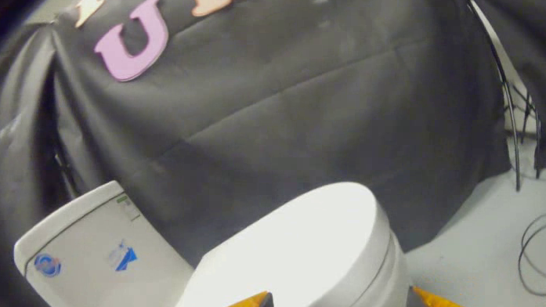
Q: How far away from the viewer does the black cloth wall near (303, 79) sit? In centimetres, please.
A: 64.9 centimeters
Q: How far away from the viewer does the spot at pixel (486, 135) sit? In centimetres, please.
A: 66.6 centimeters
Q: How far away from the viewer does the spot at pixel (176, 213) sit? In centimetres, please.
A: 79.9 centimeters
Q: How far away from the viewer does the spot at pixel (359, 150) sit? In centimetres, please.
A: 67.1 centimeters
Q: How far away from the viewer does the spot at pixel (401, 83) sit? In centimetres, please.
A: 60.3 centimeters
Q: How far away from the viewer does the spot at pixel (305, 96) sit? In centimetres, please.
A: 65.9 centimeters
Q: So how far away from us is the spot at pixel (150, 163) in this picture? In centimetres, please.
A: 76.6 centimeters
